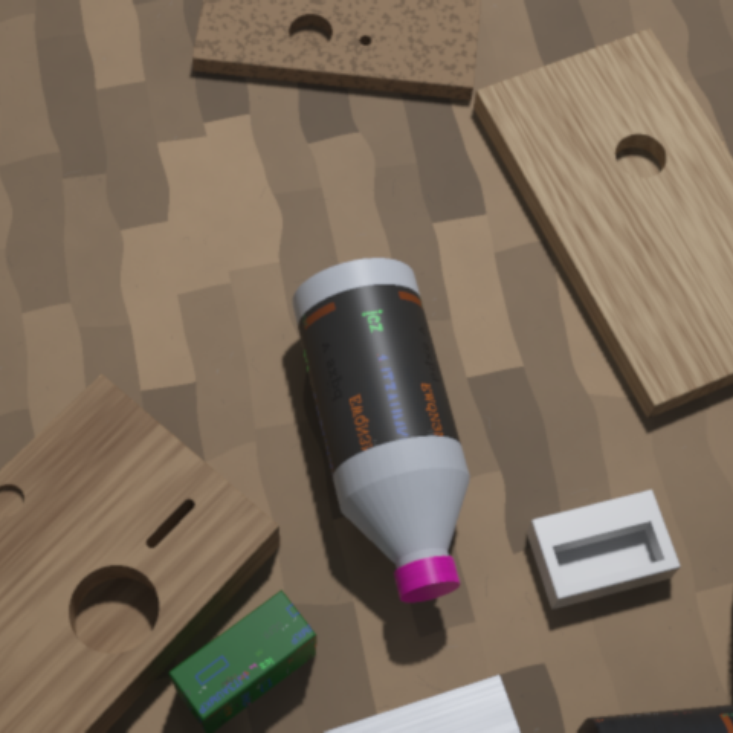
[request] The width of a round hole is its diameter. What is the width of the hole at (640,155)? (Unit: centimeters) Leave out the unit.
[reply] 3.0
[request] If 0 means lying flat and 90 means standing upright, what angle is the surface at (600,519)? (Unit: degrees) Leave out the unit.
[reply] 0
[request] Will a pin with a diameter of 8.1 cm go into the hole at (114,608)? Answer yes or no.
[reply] No.
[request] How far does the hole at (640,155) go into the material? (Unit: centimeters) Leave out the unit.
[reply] 1.4
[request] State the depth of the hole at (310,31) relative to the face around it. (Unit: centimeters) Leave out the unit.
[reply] 1.1
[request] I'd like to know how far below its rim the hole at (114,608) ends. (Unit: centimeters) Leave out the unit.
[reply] 2.2
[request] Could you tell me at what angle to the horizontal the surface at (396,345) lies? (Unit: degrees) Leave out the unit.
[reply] 17
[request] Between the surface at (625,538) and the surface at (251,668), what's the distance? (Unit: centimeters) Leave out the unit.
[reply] 20.5
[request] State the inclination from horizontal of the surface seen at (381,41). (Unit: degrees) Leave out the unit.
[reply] 1
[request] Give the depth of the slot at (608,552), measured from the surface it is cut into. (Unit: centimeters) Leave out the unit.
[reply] 1.5
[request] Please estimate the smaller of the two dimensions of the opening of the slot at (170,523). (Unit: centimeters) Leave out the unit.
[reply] 0.6
